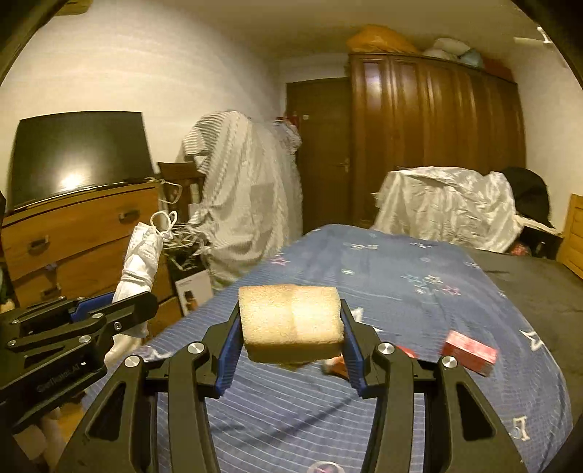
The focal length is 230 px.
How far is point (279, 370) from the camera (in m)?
0.340
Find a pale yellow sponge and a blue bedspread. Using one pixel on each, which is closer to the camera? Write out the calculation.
Pale yellow sponge: pixel (290, 322), depth ≈ 9.2 cm
Blue bedspread: pixel (278, 419), depth ≈ 24.2 cm
Depths: 9.2 < 24.2
Closer to the camera: pale yellow sponge
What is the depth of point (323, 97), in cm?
222.9
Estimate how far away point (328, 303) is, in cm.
9.9
